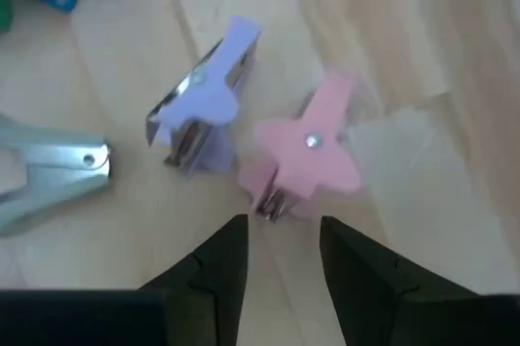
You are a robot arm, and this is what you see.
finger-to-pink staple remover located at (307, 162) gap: 3.2 cm.
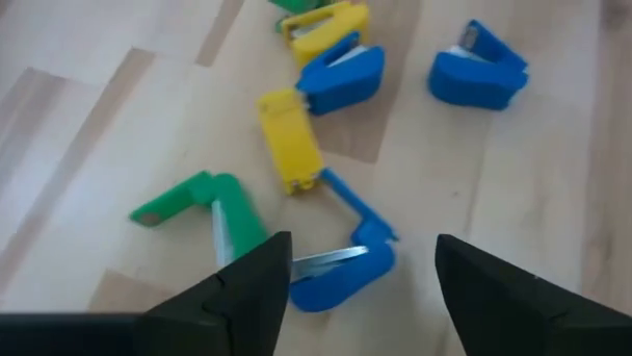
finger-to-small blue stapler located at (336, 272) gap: 1.3 cm.
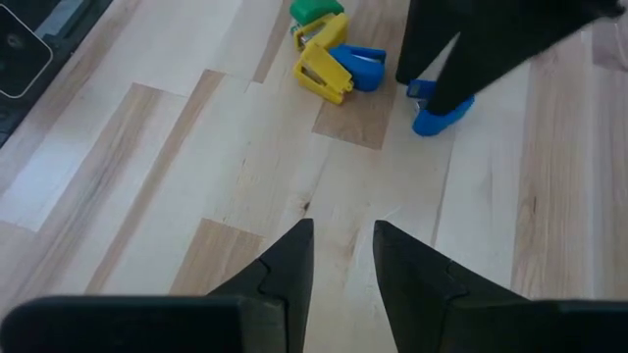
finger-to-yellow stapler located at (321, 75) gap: 12.7 cm.
